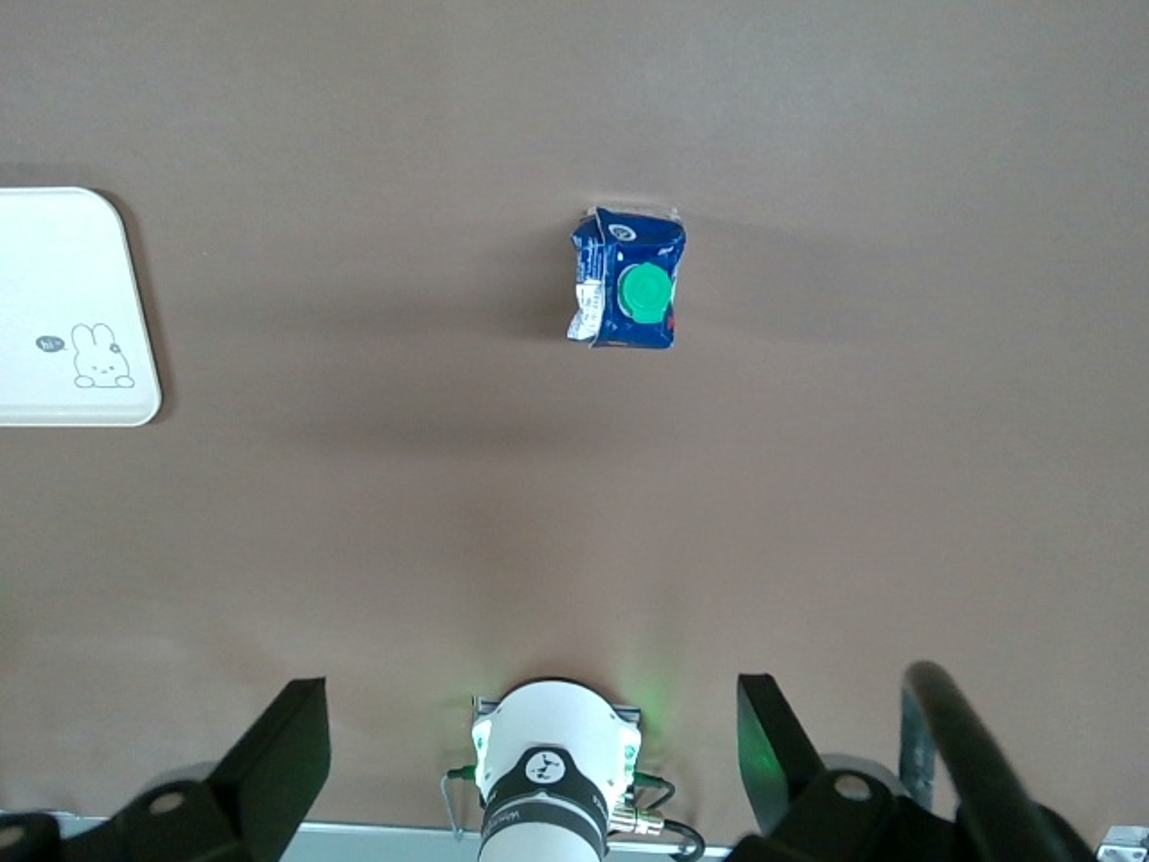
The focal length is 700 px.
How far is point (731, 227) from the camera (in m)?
0.588
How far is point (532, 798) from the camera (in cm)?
62.8
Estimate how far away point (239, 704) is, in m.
0.803
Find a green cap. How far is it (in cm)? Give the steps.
Location: (643, 286)
Edge pixels: (645, 263), (645, 324)
Size in pixels = 324 - 263 = 61 px
Physical size: about 3.5 cm
Distance from the camera = focal length * physical size / size in pixels = 700 * 3.5 / 61 = 40.2 cm
